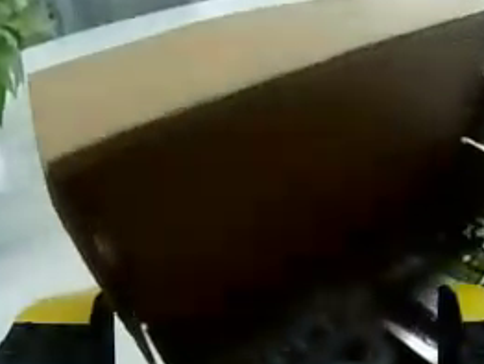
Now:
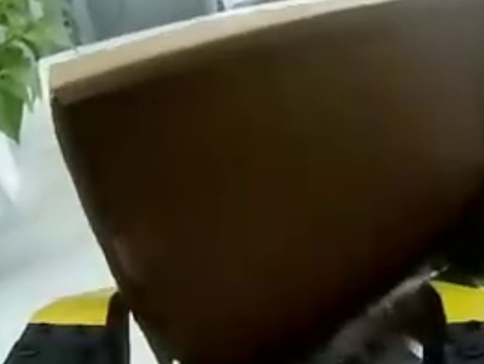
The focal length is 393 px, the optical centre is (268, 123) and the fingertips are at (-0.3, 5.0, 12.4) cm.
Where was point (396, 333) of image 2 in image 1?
[362, 304]
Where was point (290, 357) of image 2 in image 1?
[258, 325]
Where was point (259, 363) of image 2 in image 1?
[228, 329]
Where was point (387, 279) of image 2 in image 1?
[353, 252]
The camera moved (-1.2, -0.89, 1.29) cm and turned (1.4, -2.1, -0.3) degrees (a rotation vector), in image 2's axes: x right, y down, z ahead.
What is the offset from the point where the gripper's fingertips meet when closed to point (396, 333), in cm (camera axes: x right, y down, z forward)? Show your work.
In image 1: (362, 304)
Lens distortion: too large to triangulate
Estimated depth ~ 20.3 cm
Right of the camera ~ 7.7 cm
Down from the camera ~ 12.7 cm
From the fingertips = (right, down, depth) - fingertips = (7.7, 12.7, 20.3) - (-0.3, 5.0, 12.4) = (8.0, 7.7, 7.9) cm
Is that point where the fingertips would close? no
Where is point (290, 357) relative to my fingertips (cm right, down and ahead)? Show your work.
In image 1: (258, 325)
Lens distortion: too large to triangulate
Estimated depth ~ 20.0 cm
Right of the camera ~ 1.3 cm
Down from the camera ~ 13.7 cm
From the fingertips = (right, down, depth) - fingertips = (1.3, 13.7, 20.0) - (-0.3, 5.0, 12.4) = (1.6, 8.7, 7.6) cm
Is that point where the fingertips would close? no
